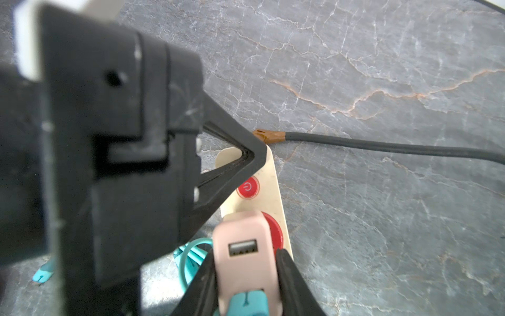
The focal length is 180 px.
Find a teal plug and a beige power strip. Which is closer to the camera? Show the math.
Teal plug: pixel (247, 302), depth ≈ 6.9 cm
Beige power strip: pixel (271, 170), depth ≈ 13.4 cm
Compare the depths: 6.9 < 13.4
Closer to the camera: teal plug
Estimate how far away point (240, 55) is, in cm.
18.8
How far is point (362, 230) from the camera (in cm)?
14.7
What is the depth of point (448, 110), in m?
0.159
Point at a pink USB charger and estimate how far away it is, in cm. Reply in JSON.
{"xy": [243, 262], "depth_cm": 7.8}
